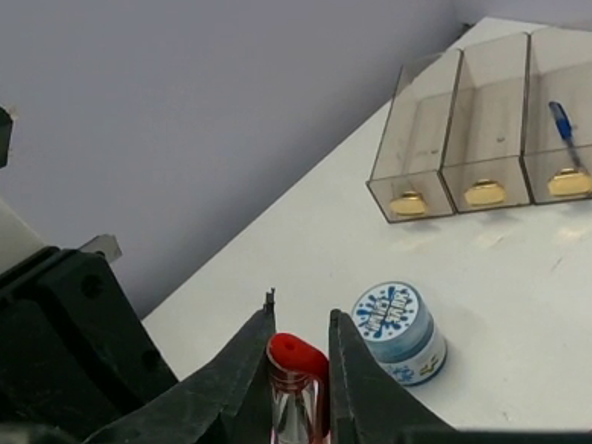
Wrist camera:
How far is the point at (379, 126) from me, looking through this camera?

About 80.3 centimeters.

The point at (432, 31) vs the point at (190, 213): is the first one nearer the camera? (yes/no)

No.

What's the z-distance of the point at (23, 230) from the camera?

About 20.2 centimeters.

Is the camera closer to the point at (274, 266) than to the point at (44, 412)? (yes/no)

No.

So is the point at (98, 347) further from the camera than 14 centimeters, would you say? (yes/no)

Yes.

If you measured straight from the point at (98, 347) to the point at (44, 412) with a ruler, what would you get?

About 2.5 centimeters.

